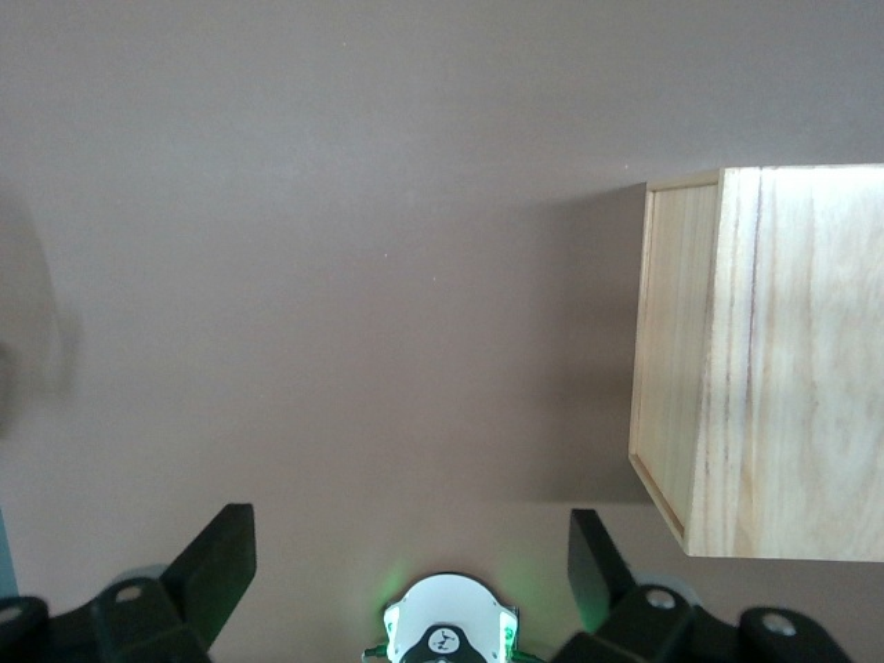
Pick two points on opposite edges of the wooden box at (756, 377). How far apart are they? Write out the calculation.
Real span ~ 34.0 cm
Edges: (756, 169), (756, 555)
Apparent span = 555 - 169 = 386 px
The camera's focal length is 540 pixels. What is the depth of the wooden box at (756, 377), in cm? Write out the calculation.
Distance = focal length * real span / apparent span = 540 * 34.0 / 386 = 47.6 cm
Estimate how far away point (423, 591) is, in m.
0.735
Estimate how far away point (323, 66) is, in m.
0.612
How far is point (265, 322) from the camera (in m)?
0.686
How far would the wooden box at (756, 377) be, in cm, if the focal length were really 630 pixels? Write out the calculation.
Distance = focal length * real span / apparent span = 630 * 34.0 / 386 = 55.5 cm
